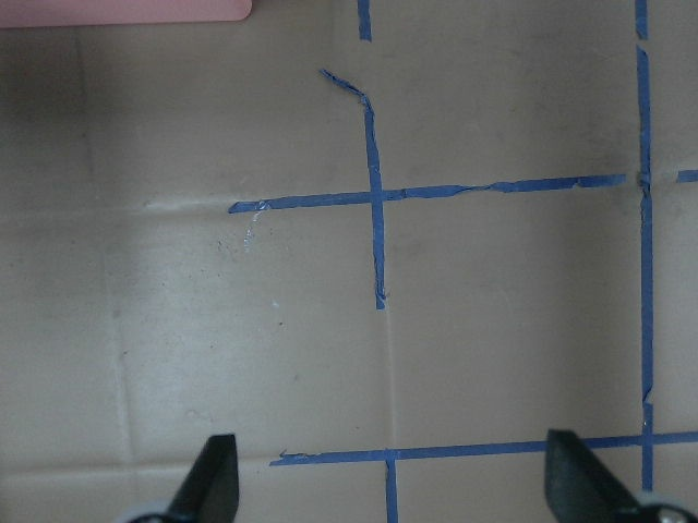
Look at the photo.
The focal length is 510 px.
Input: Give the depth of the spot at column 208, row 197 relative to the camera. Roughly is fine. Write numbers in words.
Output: Eighteen inches
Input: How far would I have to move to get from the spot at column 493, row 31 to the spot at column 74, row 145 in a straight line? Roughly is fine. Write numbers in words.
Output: Fifteen inches
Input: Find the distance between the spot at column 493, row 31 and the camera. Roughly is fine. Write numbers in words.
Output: Seventeen inches
